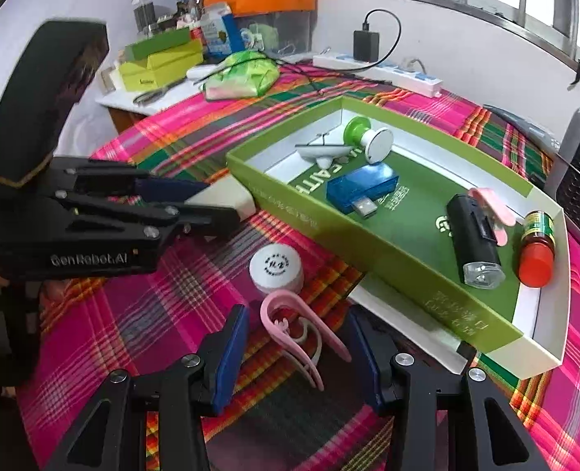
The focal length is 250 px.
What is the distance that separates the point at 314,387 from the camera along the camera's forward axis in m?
0.10

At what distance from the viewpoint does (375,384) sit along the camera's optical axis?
66mm

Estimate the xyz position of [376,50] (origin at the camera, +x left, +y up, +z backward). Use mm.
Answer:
(-162, 359, -372)

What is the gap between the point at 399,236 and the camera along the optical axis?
0.499 feet

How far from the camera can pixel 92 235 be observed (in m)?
0.07

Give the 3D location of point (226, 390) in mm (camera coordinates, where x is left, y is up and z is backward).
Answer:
(21, -51, -71)

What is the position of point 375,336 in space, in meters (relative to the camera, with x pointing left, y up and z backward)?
(-0.033, -0.038, -0.088)

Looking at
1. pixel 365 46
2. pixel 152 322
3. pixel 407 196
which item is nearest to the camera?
pixel 152 322

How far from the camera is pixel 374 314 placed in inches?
4.54

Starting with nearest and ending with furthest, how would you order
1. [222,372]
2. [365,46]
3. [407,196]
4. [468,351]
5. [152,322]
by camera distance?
[222,372] → [468,351] → [152,322] → [407,196] → [365,46]

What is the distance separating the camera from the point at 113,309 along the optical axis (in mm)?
133

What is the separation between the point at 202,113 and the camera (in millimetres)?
310

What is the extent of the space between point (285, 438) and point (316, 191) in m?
0.16

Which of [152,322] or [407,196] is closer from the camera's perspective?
[152,322]

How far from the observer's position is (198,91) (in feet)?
1.31

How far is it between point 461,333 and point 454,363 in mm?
19

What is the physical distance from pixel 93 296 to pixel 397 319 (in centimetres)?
19.7

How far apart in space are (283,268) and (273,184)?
0.05 meters

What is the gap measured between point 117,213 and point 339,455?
0.486 feet

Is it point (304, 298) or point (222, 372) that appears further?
point (304, 298)

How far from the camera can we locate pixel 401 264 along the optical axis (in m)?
0.11

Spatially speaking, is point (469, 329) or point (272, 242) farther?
point (272, 242)

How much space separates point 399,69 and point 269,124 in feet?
0.99
